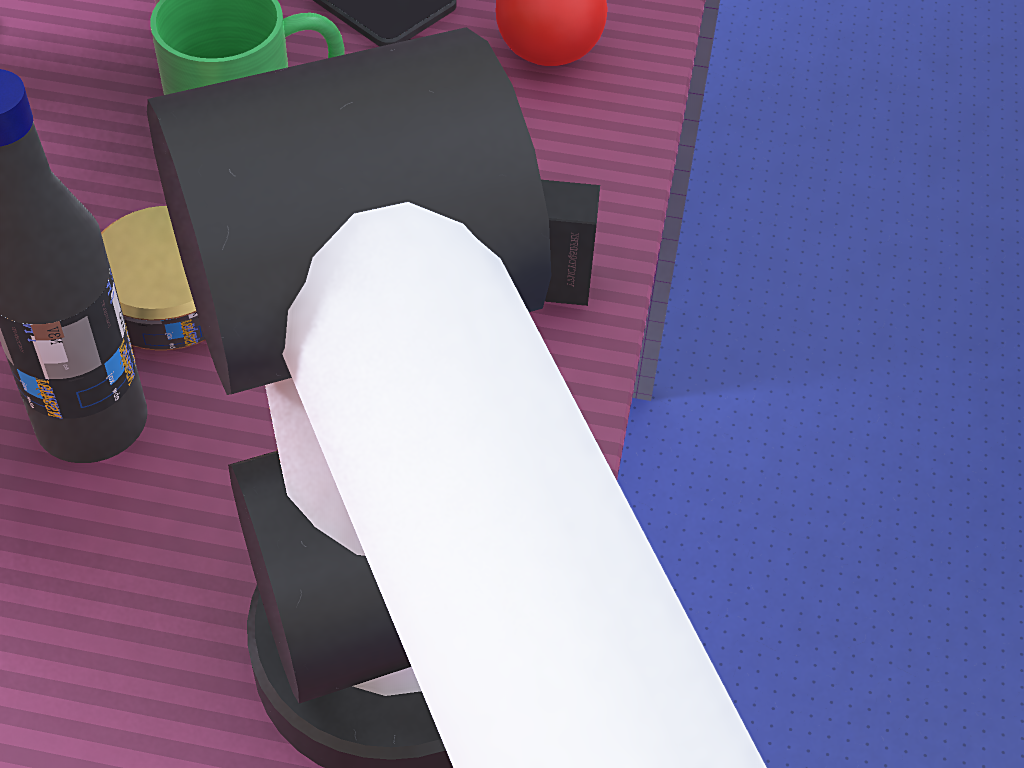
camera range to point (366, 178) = 49.6cm
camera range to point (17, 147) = 65.3cm
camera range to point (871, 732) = 159.5cm
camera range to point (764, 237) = 201.7cm
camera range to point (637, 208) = 93.3cm
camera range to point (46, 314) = 71.2cm
